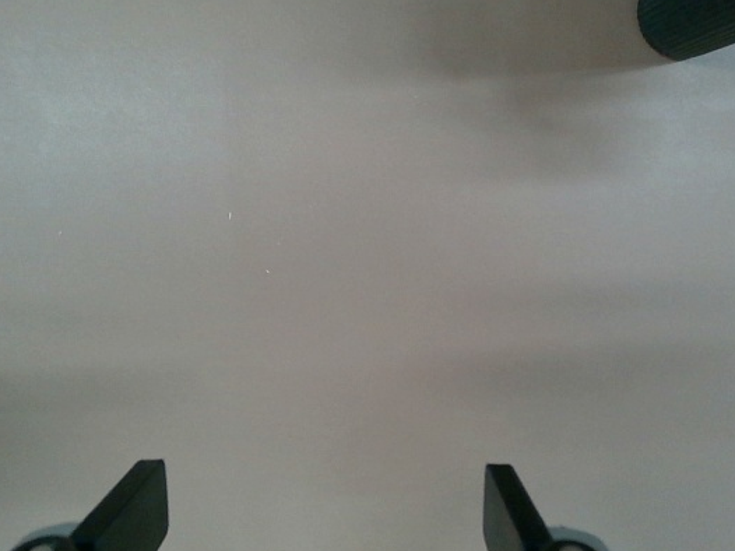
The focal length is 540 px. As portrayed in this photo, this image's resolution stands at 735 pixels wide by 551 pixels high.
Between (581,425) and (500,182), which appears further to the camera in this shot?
(581,425)

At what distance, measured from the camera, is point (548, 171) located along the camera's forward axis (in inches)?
21.35

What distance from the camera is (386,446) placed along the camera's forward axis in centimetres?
59.3

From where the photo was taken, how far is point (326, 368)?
1.886ft

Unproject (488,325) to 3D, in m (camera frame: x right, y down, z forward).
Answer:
(0.127, 0.052, 0.570)

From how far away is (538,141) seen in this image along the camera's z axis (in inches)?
21.14

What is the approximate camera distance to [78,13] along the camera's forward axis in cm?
50.4

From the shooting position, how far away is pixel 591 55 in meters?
0.523

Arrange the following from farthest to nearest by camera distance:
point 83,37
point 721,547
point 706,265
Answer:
point 721,547, point 706,265, point 83,37

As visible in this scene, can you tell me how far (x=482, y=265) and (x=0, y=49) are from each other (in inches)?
20.11

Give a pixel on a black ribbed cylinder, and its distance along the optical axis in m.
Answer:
(727,0), 0.392 m

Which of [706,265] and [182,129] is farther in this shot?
[706,265]

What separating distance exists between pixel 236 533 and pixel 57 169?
0.434m

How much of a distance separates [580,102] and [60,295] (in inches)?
22.02

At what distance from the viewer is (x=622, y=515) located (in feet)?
2.016

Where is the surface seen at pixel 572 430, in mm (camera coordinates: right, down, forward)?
(226, 171, 594)

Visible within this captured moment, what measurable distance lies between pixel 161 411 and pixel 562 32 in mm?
562

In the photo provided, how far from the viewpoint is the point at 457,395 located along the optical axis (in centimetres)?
58.4
